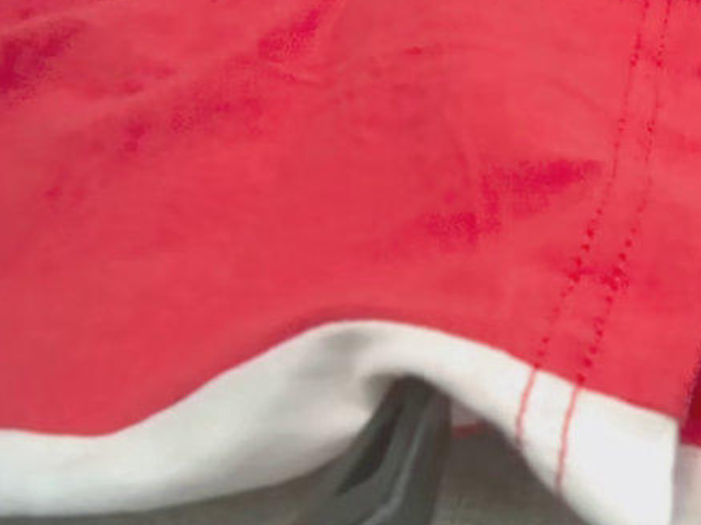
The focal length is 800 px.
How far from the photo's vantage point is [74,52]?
18.1cm

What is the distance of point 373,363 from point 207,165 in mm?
73

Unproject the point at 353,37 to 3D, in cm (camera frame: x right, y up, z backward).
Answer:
(0.2, 4.2, -15.6)

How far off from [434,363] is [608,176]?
4.0 centimetres

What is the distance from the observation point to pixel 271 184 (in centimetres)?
15.0

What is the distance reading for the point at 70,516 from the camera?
0.13m

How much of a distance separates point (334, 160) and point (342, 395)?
5.3 cm

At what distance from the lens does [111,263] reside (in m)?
0.15

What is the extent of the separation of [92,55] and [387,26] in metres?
0.06

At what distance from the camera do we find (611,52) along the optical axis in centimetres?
14.0

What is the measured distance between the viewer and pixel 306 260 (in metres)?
0.14

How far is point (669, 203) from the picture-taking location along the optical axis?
103mm

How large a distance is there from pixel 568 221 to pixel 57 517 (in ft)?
0.30

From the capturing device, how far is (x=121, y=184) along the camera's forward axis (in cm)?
16.1

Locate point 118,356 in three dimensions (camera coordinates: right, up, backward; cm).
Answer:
(-3.6, -1.6, -14.3)

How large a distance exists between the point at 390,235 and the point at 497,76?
0.03 metres

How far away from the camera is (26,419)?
0.14 meters

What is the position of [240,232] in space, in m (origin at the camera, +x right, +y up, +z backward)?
(-0.017, 0.005, -0.147)
